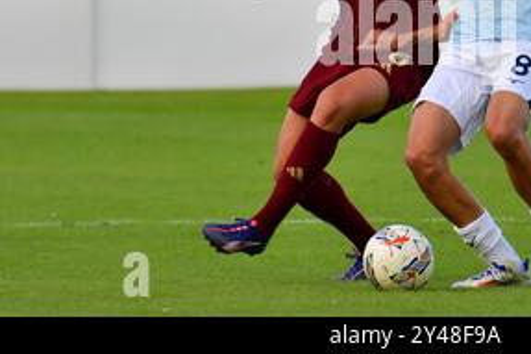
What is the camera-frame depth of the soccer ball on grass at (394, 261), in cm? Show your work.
Edge pixels: (363, 256), (434, 256)
True span across the view ≈ 27.6 cm
Span in the image = 434 − 363 = 71 px
Focal length ≈ 4520 px
Depth = focal length × true span / span in the image = 4520 × 27.6 / 71 = 1757.1 cm
